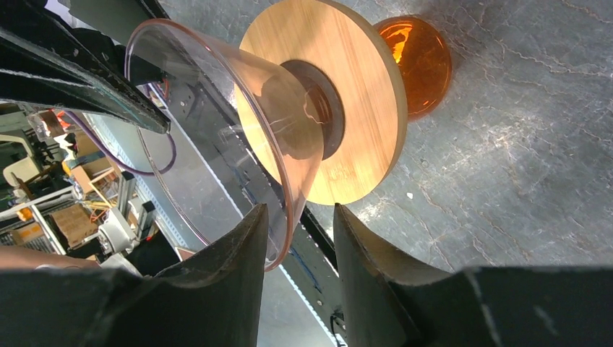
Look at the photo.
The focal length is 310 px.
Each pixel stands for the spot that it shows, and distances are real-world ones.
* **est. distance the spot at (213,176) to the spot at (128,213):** 99.5 centimetres
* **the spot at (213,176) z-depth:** 18.9 centimetres
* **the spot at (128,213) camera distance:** 102.2 centimetres
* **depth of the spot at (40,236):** 307.7 centimetres
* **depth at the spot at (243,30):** 37.8 centimetres
